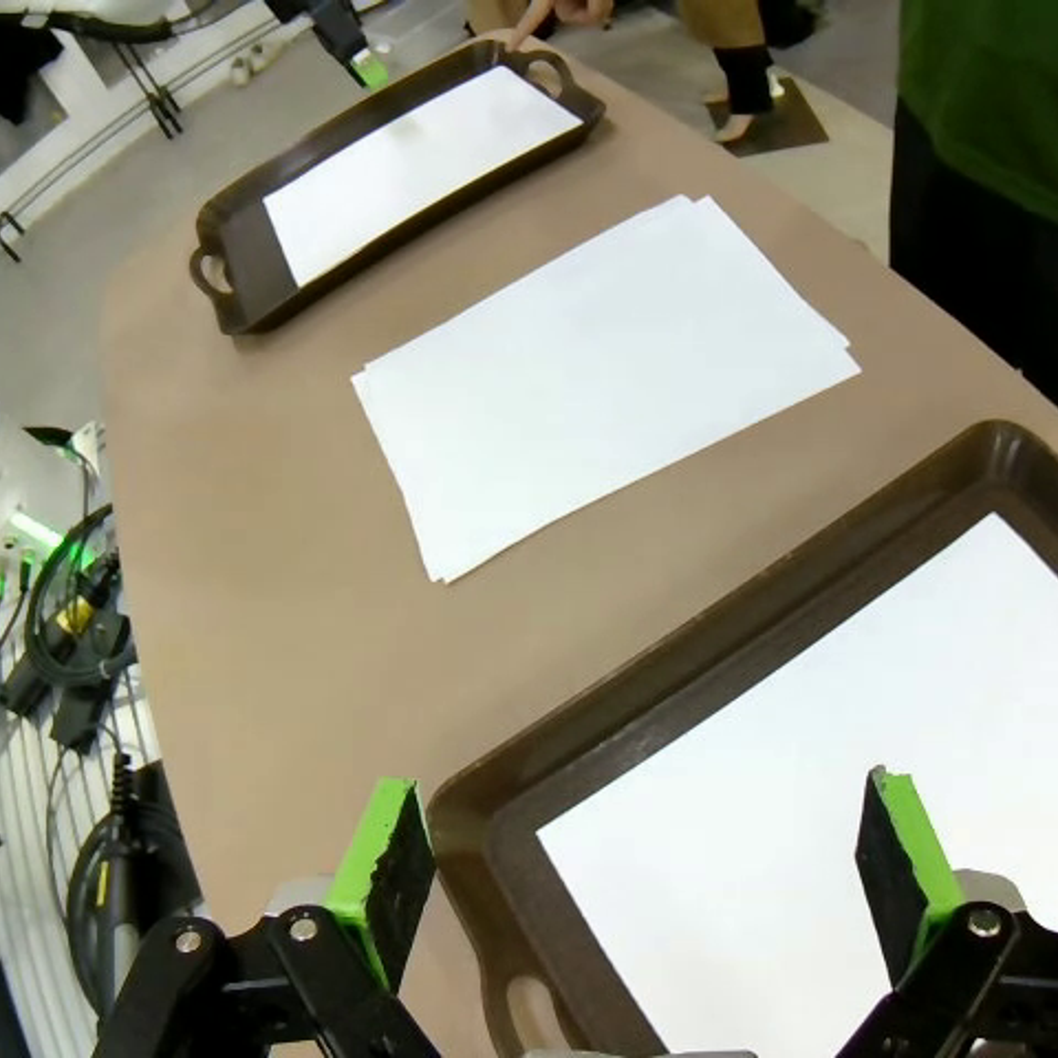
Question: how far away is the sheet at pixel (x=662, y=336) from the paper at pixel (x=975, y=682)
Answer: 11.8 inches.

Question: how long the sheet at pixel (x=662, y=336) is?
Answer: 11.6 inches.

